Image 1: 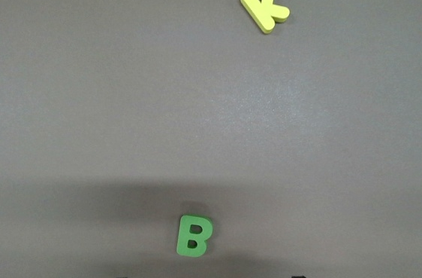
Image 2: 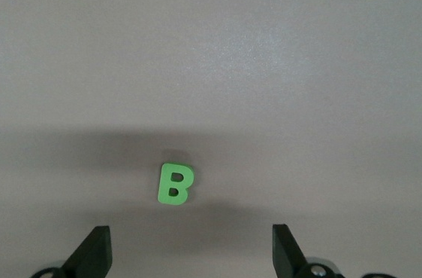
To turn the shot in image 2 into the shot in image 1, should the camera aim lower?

No

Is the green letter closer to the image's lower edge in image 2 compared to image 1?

No

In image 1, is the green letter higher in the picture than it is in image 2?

No

